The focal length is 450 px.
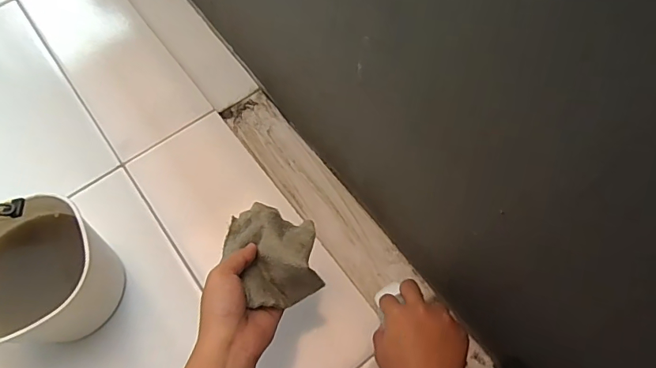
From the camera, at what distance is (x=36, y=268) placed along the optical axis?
1.732 ft

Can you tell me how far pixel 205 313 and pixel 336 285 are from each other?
0.328m

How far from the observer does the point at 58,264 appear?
54.2 centimetres

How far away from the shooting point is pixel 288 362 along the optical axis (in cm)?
62.0

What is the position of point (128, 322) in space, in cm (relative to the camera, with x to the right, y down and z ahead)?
(-24.2, 16.8, 54.8)

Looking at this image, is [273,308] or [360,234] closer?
[273,308]

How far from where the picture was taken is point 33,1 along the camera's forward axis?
83.6 cm

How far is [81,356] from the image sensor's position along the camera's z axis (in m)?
0.532

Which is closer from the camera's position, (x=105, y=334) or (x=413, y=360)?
(x=413, y=360)

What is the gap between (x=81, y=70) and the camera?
0.952m

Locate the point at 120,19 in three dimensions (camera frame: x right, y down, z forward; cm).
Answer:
(-44.7, -35.5, 97.3)

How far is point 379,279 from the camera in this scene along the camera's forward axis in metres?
0.567

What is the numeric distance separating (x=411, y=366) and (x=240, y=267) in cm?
17.4

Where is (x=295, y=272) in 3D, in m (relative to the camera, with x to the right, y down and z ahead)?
(-0.029, 0.079, 0.404)

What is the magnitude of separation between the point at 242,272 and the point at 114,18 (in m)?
0.796

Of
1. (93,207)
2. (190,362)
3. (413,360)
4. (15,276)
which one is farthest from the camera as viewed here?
(93,207)

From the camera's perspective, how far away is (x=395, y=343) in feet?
1.368

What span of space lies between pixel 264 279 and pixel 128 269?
232mm

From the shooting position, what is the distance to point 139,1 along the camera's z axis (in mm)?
744

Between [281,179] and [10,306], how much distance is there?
13.69 inches

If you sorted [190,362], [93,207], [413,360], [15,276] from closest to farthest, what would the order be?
[190,362] < [413,360] < [15,276] < [93,207]

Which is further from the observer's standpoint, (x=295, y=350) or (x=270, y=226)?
(x=295, y=350)

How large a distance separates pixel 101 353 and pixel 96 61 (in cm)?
67.0
